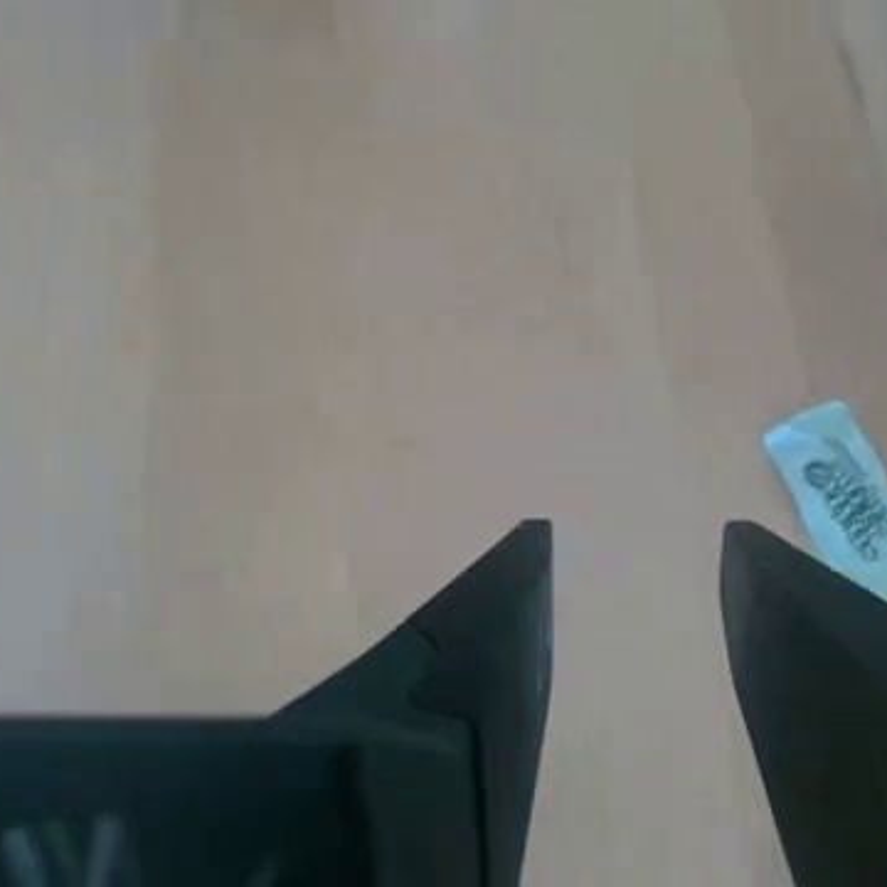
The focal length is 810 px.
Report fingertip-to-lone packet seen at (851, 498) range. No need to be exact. Around 152mm.
